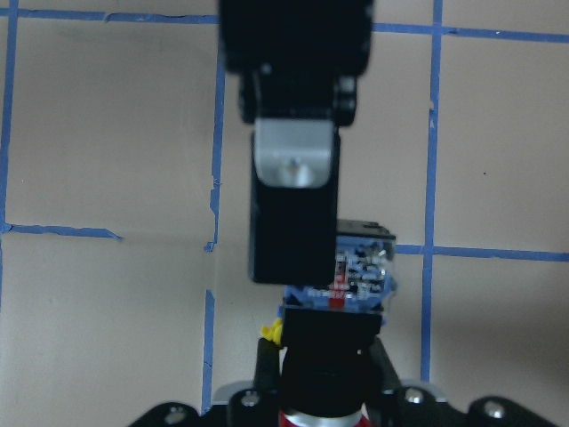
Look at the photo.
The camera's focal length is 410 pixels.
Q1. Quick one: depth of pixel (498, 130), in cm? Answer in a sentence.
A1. Pixel (498, 130) lies at roughly 45.9 cm from the camera.

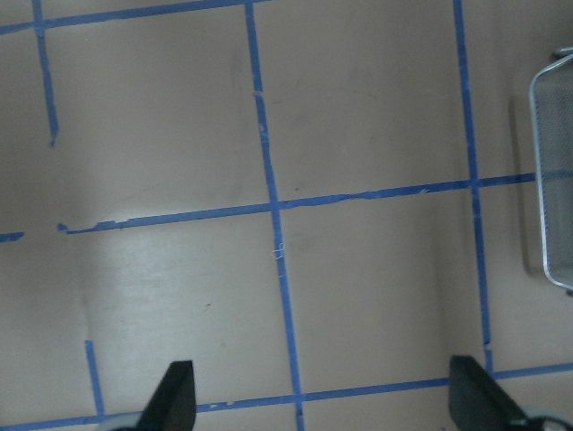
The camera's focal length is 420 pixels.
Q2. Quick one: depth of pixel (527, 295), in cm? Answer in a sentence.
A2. Pixel (527, 295) lies at roughly 50.9 cm from the camera.

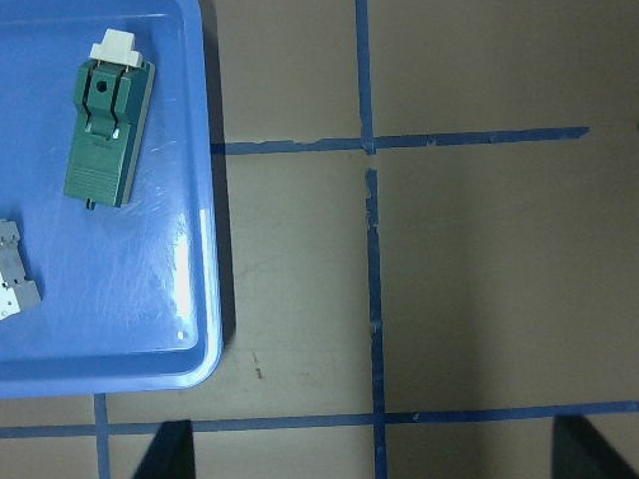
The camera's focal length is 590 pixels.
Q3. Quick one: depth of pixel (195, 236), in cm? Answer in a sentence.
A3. Pixel (195, 236) lies at roughly 50.0 cm from the camera.

